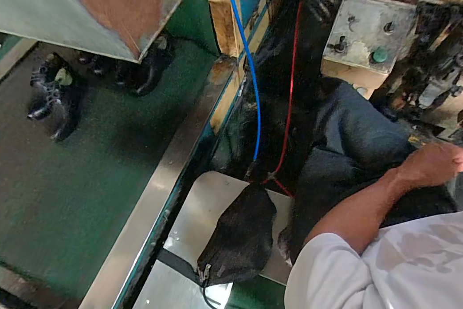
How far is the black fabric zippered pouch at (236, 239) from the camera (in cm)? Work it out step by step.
Edge pixels: (261, 184), (209, 285)
Actual span: about 29.7 cm
Apparent span = sqrt((261 - 209)^2 + (285 - 184)^2) = 114 px
Focal length: about 250 px
Depth = focal length * actual span / apparent span = 250 * 29.7 / 114 = 65.1 cm
